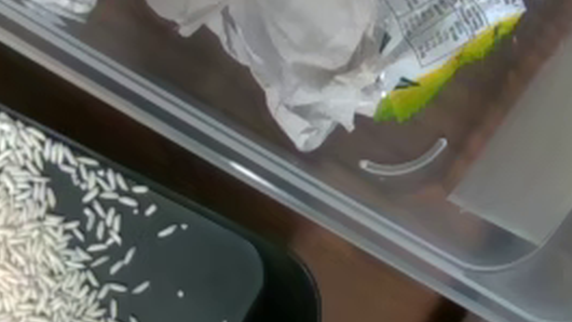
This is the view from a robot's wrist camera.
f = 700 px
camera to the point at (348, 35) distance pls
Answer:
0.207 meters
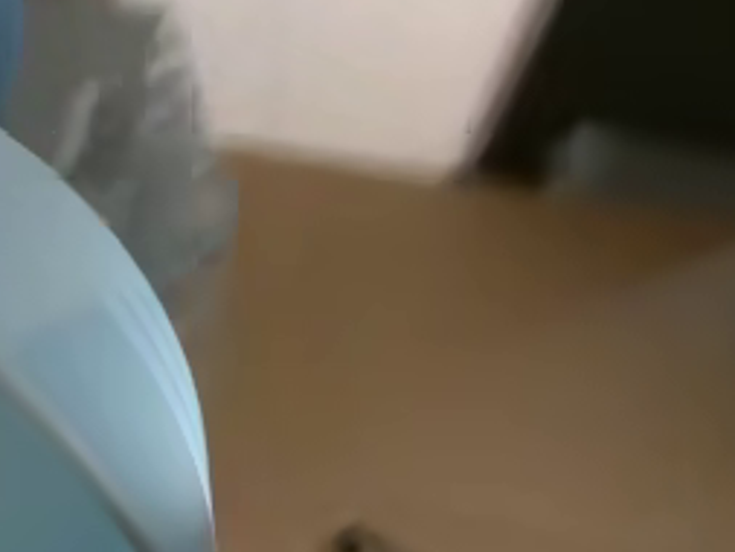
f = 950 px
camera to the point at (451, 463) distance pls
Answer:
1.163 meters
